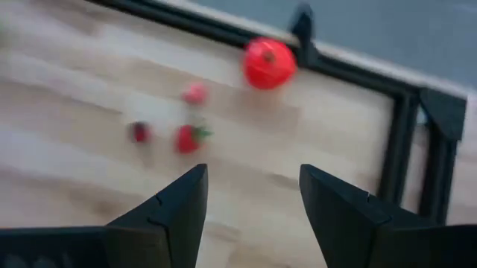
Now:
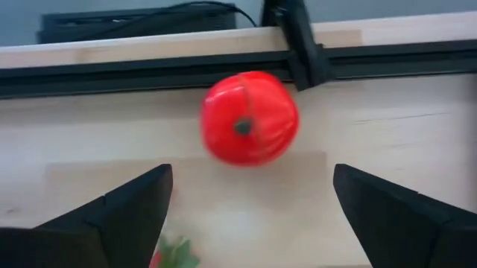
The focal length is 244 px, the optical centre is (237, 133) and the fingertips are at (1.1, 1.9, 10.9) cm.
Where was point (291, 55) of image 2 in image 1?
[299, 47]
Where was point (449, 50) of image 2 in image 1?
[383, 79]
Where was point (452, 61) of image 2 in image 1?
[382, 83]
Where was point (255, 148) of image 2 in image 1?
[268, 76]
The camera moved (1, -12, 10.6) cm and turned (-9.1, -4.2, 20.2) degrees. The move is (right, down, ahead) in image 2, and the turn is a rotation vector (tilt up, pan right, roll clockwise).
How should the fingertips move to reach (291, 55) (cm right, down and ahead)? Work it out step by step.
Same point in image 1: (299, 47)
Lens distortion: small
Without the rotation = (299, 47) rotated by (9.1, 4.2, -20.2) degrees = (280, -23)
Disparity in y = -23 - 55 = -78 px
Pixels from centre = -23 - 133 = -156 px
Depth = (focal length * move down - pixels from centre * move ahead) / disparity = (244 * (-12) - (-156) * 10.6) / (-78) = (-2928 - (-1653.6)) / (-78) = -1274.4 / (-78) = 16.3 cm
Right of the camera = (x - centre x) * depth / focal length = (291 - 237) * 16.3 / 244 = 3.6 cm
Down from the camera = (y - centre y) * depth / focal length = (55 - 133) * 16.3 / 244 = -5.2 cm
From the fingertips = (right, down, depth) - fingertips = (3.6, -5.2, 16.3) - (1.1, 1.9, 10.9) = (2.5, -7.1, 5.4) cm
If I closed now, would that point be between the fingertips? no
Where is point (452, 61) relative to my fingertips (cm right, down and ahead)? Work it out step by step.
Same point in image 1: (382, 83)
Lens distortion: small
Without the rotation = (382, 83) rotated by (9.1, 4.2, -20.2) degrees = (381, -19)
Disparity in y = -19 - 61 = -80 px
Pixels from centre = -19 - 133 = -152 px
Depth = (focal length * move down - pixels from centre * move ahead) / disparity = (244 * (-12) - (-152) * 10.6) / (-80) = (-2928 - (-1611.2)) / (-80) = -1316.8 / (-80) = 16.5 cm
Right of the camera: about 14.7 cm
Down from the camera: about -4.9 cm
From the fingertips = (right, down, depth) - fingertips = (14.7, -4.9, 16.5) - (1.1, 1.9, 10.9) = (13.6, -6.8, 5.6) cm
If I closed now, would that point be between the fingertips? no
